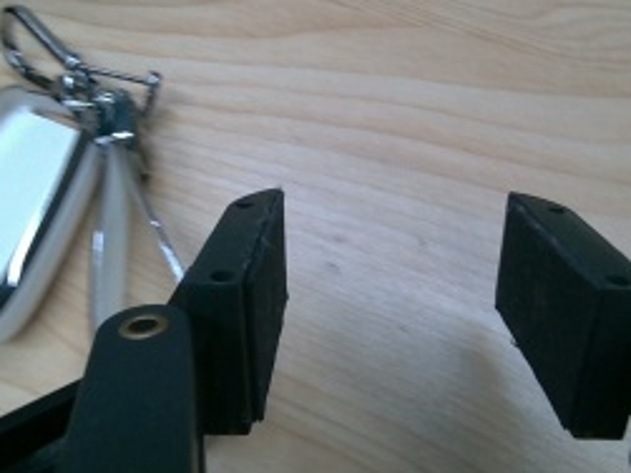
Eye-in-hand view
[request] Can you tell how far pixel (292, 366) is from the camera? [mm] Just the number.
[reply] 122
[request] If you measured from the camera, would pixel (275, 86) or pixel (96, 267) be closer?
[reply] pixel (96, 267)
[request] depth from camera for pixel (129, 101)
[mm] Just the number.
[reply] 144
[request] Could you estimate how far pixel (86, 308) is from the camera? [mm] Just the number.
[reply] 135
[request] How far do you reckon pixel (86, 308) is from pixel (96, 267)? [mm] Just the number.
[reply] 10
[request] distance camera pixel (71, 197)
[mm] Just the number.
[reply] 138
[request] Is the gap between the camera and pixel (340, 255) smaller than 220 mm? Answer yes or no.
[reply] Yes
